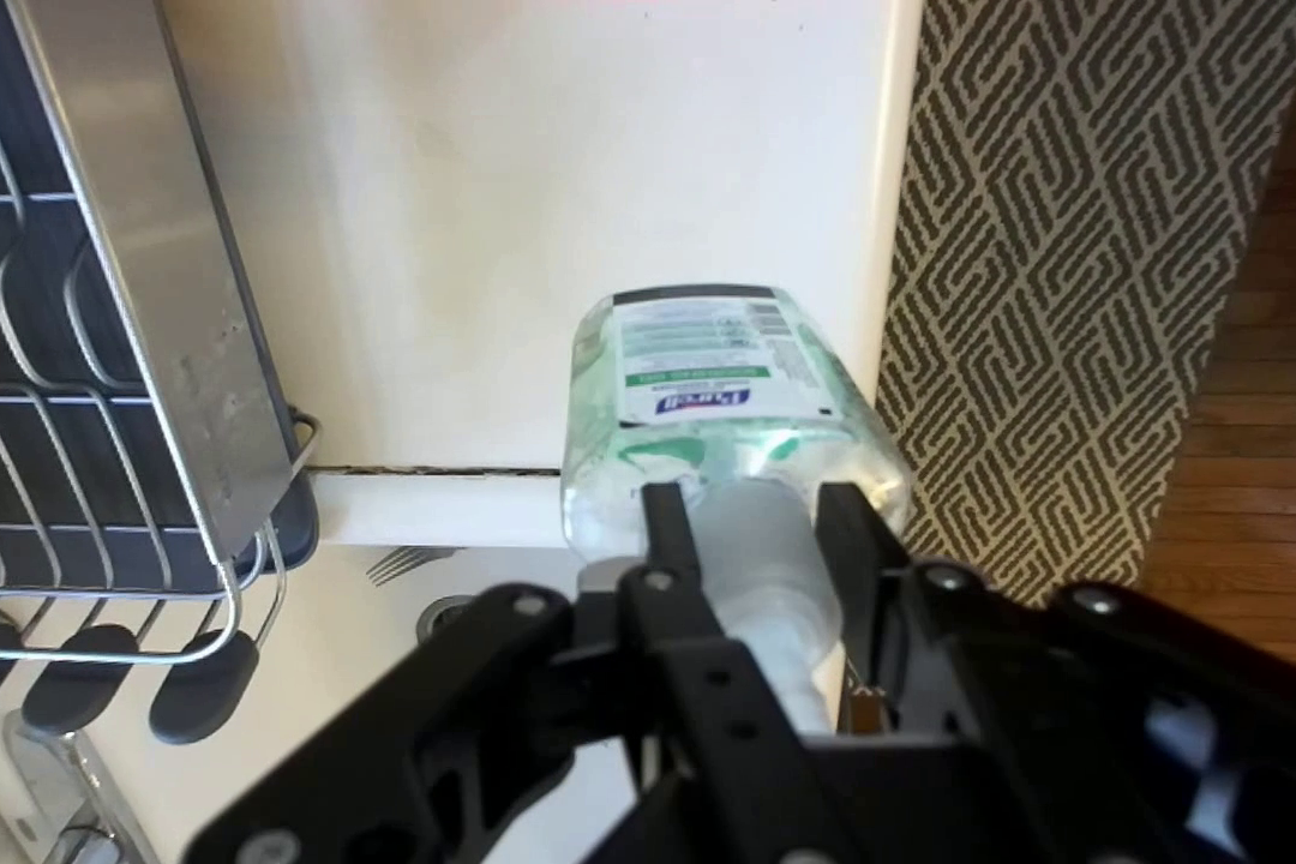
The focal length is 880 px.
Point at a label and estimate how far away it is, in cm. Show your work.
Location: (712, 358)
Edges: (618, 359), (803, 352)
Span in pixels = sqrt((803 - 618)^2 + (359 - 352)^2) = 185 px
True span: about 4.1 cm
Distance from the camera = focal length * true span / span in pixels = 880 * 4.1 / 185 = 19.5 cm
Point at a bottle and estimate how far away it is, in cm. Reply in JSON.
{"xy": [723, 409], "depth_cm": 17.2}
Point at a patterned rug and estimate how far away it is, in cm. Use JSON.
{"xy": [1096, 106], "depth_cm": 119.5}
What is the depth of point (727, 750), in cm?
8.6
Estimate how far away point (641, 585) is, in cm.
12.5
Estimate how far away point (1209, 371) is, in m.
1.400
